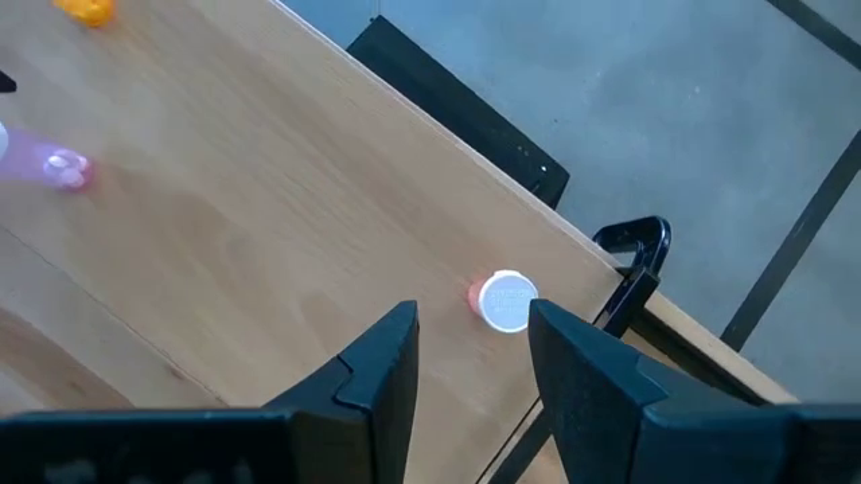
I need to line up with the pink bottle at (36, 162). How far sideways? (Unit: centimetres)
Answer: Compared with the fingertips, the pink bottle at (36, 162) sits off to the side by 23.6 cm left.
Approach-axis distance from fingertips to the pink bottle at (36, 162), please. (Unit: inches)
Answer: Moving straight along its axis, the tool tip reaches the level of the pink bottle at (36, 162) after 5.8 in.
